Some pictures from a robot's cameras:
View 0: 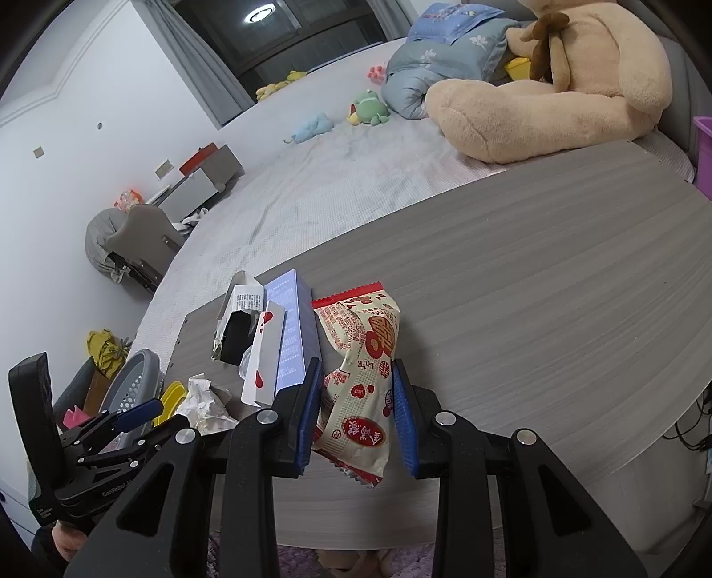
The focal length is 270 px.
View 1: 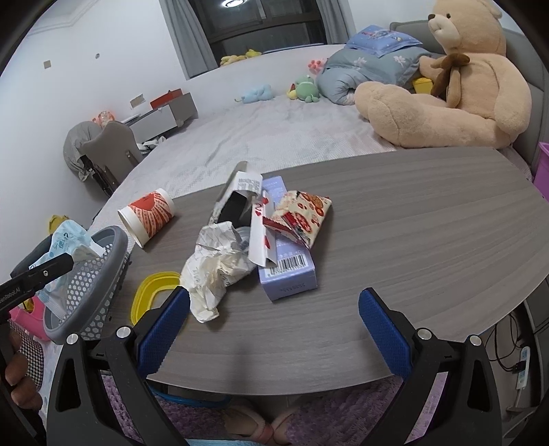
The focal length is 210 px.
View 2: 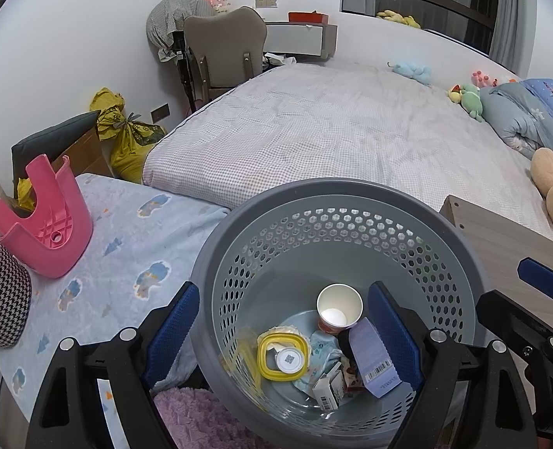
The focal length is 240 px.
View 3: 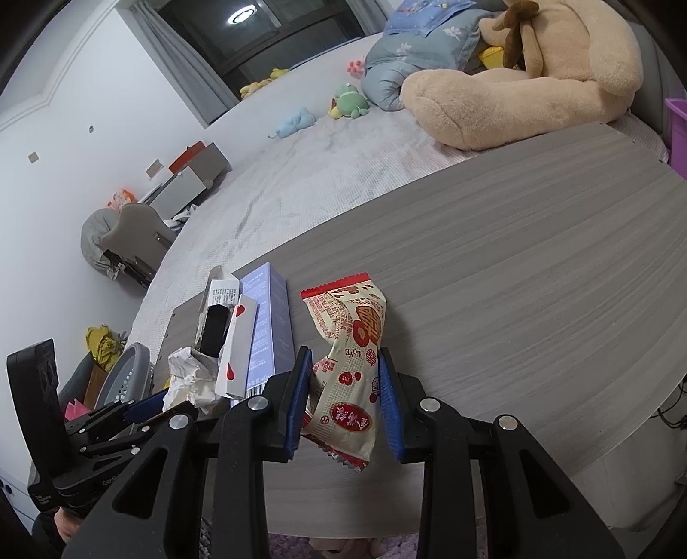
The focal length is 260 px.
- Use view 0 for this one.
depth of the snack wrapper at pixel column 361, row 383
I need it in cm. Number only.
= 10.5
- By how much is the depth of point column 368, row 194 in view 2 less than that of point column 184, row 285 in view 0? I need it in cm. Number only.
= 51.2
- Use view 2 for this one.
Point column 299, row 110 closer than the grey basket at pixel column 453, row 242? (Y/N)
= N
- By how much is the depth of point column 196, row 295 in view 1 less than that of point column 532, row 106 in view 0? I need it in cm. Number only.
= 18.5
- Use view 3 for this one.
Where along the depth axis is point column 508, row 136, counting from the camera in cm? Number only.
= 38.6
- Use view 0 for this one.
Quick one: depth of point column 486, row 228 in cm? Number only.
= 22.7
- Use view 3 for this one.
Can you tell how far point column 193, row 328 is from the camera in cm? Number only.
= 31.9
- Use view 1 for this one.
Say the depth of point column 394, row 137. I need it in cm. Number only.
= 48.5
